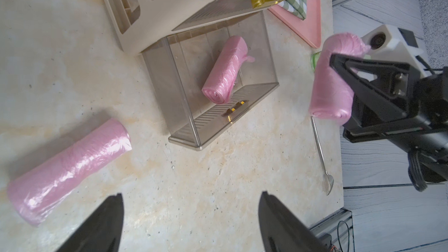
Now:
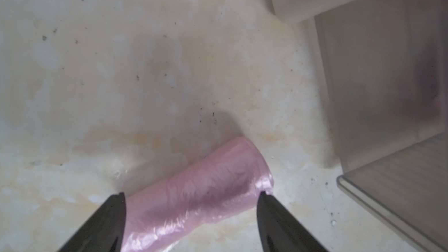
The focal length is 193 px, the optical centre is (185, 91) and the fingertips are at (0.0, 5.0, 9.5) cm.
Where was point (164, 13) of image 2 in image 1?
[51, 45]
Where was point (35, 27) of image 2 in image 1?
out of view
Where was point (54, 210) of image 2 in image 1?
out of view
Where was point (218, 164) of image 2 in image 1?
[97, 134]
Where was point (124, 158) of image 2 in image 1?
[18, 147]
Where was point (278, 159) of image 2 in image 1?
[136, 133]
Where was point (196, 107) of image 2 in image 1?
[78, 105]
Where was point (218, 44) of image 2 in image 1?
[91, 66]
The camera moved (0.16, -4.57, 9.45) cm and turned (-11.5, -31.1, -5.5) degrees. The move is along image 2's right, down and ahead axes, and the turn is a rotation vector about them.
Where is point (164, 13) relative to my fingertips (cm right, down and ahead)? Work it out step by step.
In image 1: (51, 45)
Lens distortion: small
With the camera's turn undone = (51, 45) rotated by (11.5, 31.1, 5.5) degrees = (175, 7)
Disparity in x = 175 − 164 = 11 px
Pixels from centre = 175 − 185 = -10 px
Depth = (focal length × move right − pixels from centre × move ahead) ÷ disparity = (193 × 0.16 − (-10) × 9.45) ÷ 11 = (30.88 − (-94.5)) ÷ 11 = 125.38 ÷ 11 = 11.4 cm
Right of the camera ≈ -1.3 cm
Down from the camera ≈ -4.3 cm
Offset = (right, down, depth) − fingertips = (-1.3, -4.3, 11.4) − (0.0, 5.0, 9.5) = (-1.3, -9.3, 1.9) cm
Is that point where the fingertips would close? no
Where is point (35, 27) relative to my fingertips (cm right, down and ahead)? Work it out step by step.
In image 1: out of view, so can't triangulate
Depth ≈ 11.5 cm
Right of the camera ≈ -9.0 cm
Down from the camera ≈ -3.6 cm
Offset = (right, down, depth) − fingertips = (-9.0, -3.6, 11.5) − (0.0, 5.0, 9.5) = (-9.0, -8.6, 2.0) cm
Is that point where the fingertips would close? no
